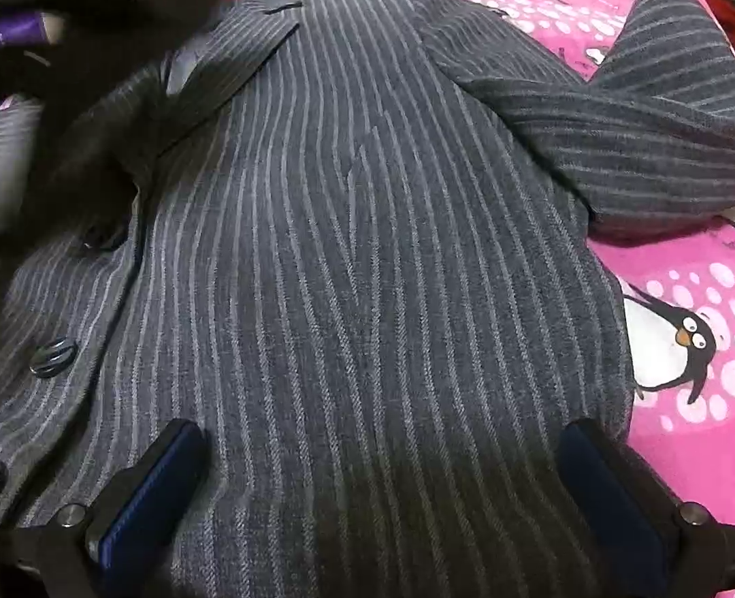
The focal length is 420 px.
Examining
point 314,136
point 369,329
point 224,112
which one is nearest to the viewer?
point 369,329

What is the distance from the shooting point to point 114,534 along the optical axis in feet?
0.20

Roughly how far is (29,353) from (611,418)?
0.662 feet

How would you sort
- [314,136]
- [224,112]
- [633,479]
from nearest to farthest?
[633,479] → [314,136] → [224,112]

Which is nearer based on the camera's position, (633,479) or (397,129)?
(633,479)

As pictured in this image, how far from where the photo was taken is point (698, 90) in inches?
4.77

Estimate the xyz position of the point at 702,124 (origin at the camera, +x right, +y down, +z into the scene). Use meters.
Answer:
(0.137, -0.072, 0.120)

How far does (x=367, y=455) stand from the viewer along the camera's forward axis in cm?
10.4

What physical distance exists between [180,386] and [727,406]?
0.589 feet

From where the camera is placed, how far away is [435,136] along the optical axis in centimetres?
16.8

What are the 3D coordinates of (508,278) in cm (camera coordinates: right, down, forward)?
(4.4, -0.6, 12.6)

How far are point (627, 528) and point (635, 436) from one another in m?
0.05

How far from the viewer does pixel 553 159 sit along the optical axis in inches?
5.74

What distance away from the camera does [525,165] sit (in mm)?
148

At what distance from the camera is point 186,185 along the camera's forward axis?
179 millimetres

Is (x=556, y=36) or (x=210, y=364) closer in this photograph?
(x=210, y=364)

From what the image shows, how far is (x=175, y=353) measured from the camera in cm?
12.2

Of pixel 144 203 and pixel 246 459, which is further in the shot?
pixel 144 203

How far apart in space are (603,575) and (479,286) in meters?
0.09

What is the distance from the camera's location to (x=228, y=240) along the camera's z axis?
0.15 meters

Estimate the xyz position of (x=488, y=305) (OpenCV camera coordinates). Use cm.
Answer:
(3.7, 0.2, 12.3)

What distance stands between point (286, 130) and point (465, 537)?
193mm

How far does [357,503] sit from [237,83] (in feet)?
0.82
